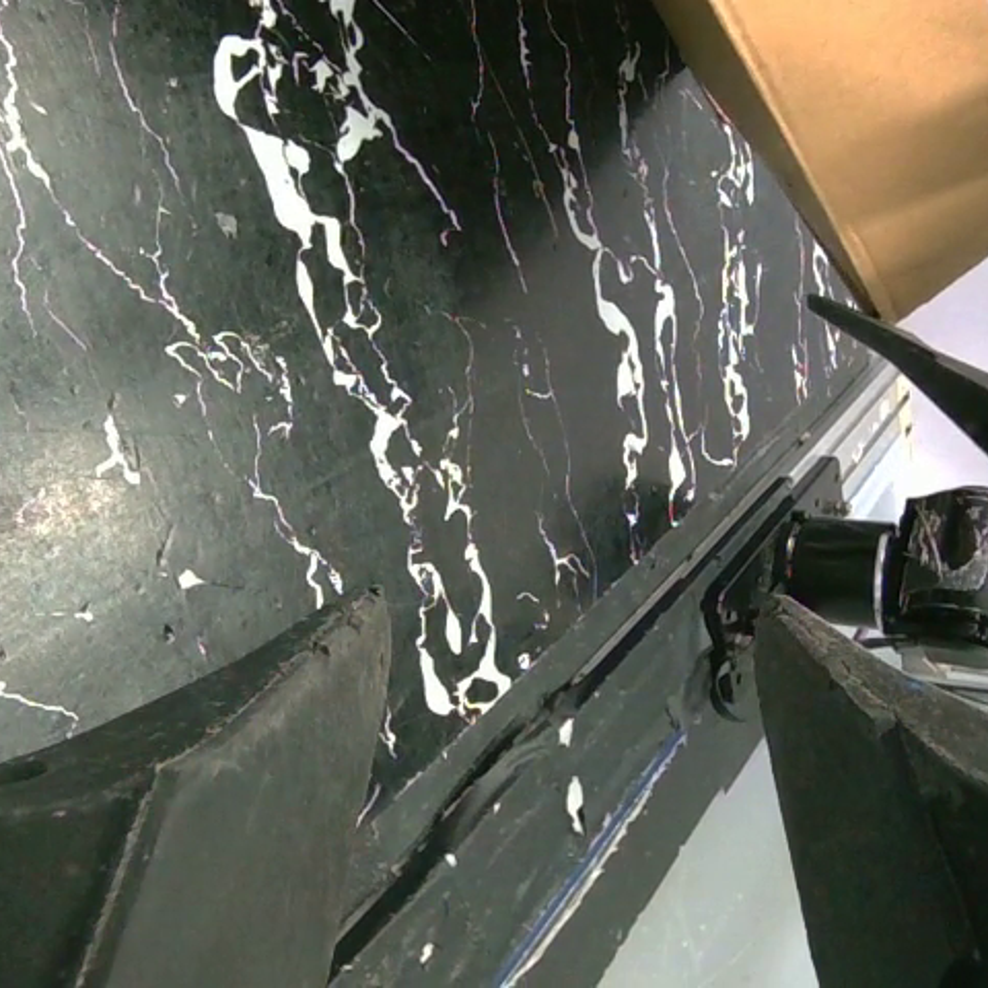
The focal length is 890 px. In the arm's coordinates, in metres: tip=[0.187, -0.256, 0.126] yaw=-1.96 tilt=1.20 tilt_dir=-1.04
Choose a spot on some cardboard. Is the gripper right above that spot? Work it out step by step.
Cardboard: pixel (857, 83)
Going straight down, the gripper lands at: (171, 565)
Offset right in the image ~ 0.110 m
Offset up in the image ~ 0.123 m
Image right, in the arm's axes = (cos(yaw), sin(yaw)) = (cos(-1.96), sin(-1.96)) = (-0.379, -0.925)
Image up, in the arm's axes = (-sin(yaw), cos(yaw)) = (0.925, -0.379)
Move = offset right * image right + offset up * image up = 0.110 * (-0.379, -0.925) + 0.123 * (0.925, -0.379) = (0.072, -0.148) m
New position = tip + move = (0.187, -0.256) + (0.072, -0.148) = (0.259, -0.404) m
Length of the move = sqrt(0.072**2 + (-0.148)**2) = 0.165 m
Lined up (within 0.02 m)? 0.165 >= 0.02, so no
